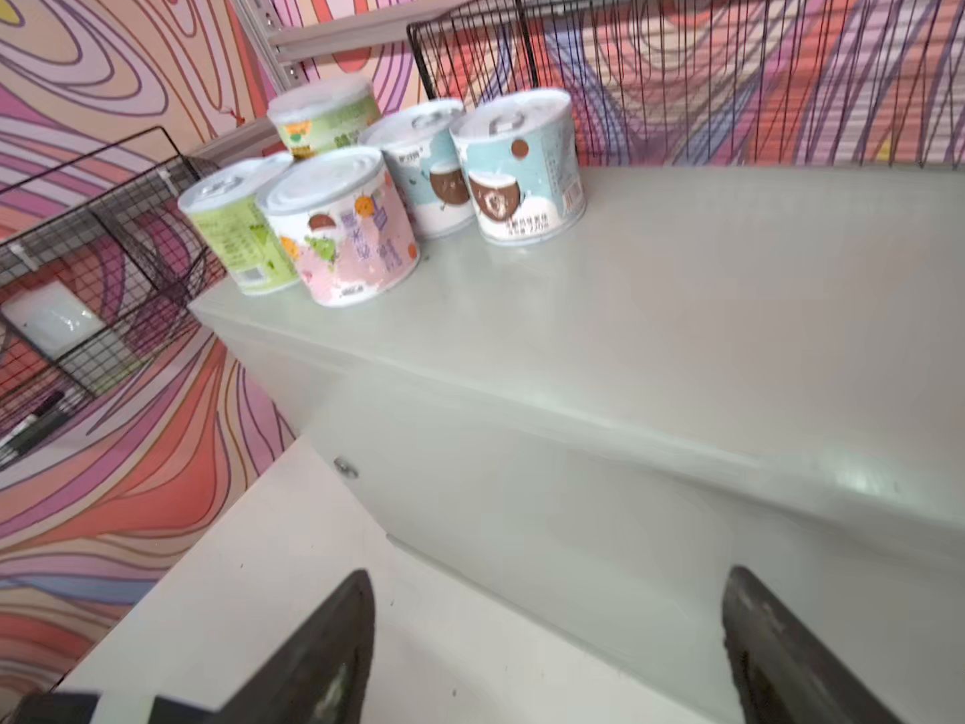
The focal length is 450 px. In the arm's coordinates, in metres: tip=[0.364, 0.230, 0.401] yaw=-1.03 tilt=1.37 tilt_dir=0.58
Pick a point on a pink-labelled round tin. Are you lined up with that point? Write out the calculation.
Pink-labelled round tin: at (333, 207)
Going straight down, the gripper lands at: (566, 662)
Error right in the image ≈ -0.106 m
Error up in the image ≈ 0.187 m
Image right, in the arm's axes = (cos(yaw), sin(yaw)) = (cos(-1.03), sin(-1.03)) = (0.515, -0.857)
Image up, in the arm's axes = (-sin(yaw), cos(yaw)) = (0.857, 0.515)
Move = error right × image right + error up × image up = -0.106 × (0.515, -0.857) + 0.187 × (0.857, 0.515) = (0.106, 0.187) m
Target = tip + move = (0.364, 0.230) + (0.106, 0.187) = (0.470, 0.417) m
Distance to move = √(0.106² + 0.187²) = 0.215 m
Lined up (within 0.02 m)? 0.215 ≥ 0.02, so no
